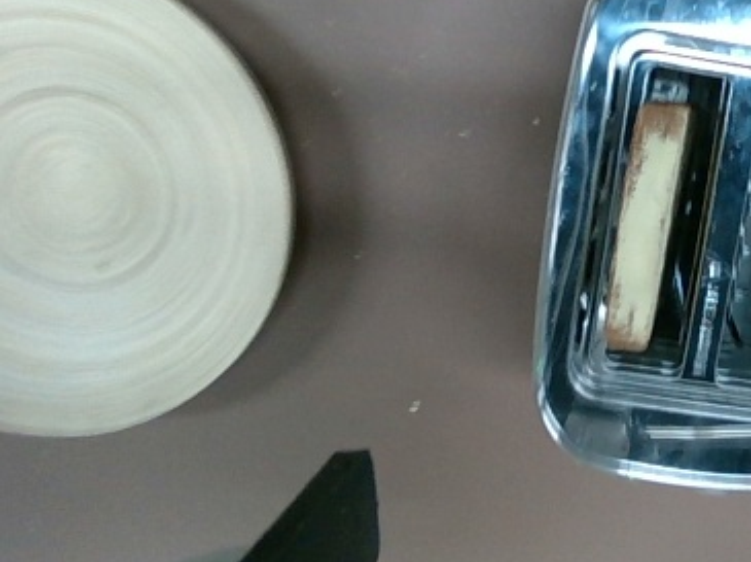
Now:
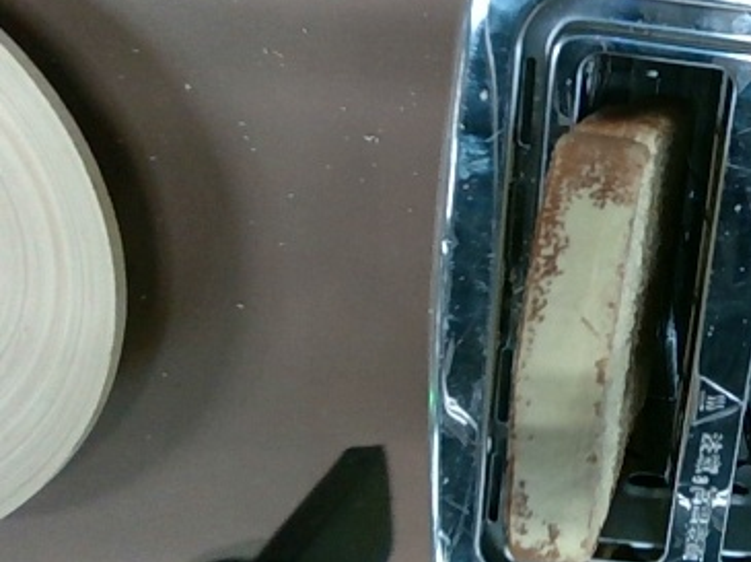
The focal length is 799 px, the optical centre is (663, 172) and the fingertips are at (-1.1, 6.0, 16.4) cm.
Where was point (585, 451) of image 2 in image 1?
[651, 266]
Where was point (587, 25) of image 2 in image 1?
[651, 51]
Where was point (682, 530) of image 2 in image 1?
[692, 353]
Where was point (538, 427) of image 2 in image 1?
[627, 252]
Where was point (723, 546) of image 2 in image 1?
[717, 366]
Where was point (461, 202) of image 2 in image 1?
[574, 148]
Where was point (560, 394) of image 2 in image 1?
[641, 234]
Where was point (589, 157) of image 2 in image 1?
[656, 117]
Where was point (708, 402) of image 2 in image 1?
[711, 272]
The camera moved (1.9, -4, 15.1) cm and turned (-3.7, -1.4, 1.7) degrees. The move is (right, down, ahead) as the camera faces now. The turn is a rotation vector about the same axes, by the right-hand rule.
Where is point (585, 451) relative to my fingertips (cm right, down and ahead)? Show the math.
In image 1: (651, 266)
Lens distortion: small
Without the rotation = (651, 266) rotated by (3.7, 1.4, -1.7) degrees = (673, 214)
Parallax in y = 214 − 451 = -237 px
Pixels from centre = 214 − 172 = 42 px
Depth = (focal length × move down − pixels from centre × move ahead) / parallax = (799 × (-4) − 42 × 15.1) / (-237) = (-3196 − 634.2) / (-237) = -3830.2 / (-237) = 16.2 cm
Right of the camera = (x − centre x) × depth / focal length = (585 − 663) × 16.2 / 799 = -1.6 cm
Down from the camera = (y − centre y) × depth / focal length = (451 − 172) × 16.2 / 799 = 5.7 cm
From the fingertips = (right, down, depth) − fingertips = (-1.6, 5.7, 16.2) − (-1.1, 6.0, 16.4) = (-0.5, -0.3, -0.2) cm
Is that point where the fingertips would close? yes
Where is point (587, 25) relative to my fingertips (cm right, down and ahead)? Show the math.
In image 1: (651, 51)
Lens distortion: small
Without the rotation = (651, 51) rotated by (3.7, 1.4, -1.7) degrees = (666, -2)
Parallax in x = 666 − 587 = 79 px
Pixels from centre = 666 − 663 = 3 px
Depth = (focal length × move right − pixels from centre × move ahead) / parallax = (799 × 1.9 − 3 × 15.1) / 79 = (1518.1 − 45.3) / 79 = 1472.8 / 79 = 18.6 cm
Right of the camera = (x − centre x) × depth / focal length = (587 − 663) × 18.6 / 799 = -1.8 cm
Down from the camera = (y − centre y) × depth / focal length = (25 − 172) × 18.6 / 799 = -3.4 cm
From the fingertips = (right, down, depth) − fingertips = (-1.8, -3.4, 18.6) − (-1.1, 6.0, 16.4) = (-0.7, -9.4, 2.2) cm
Is that point where the fingertips would close? no
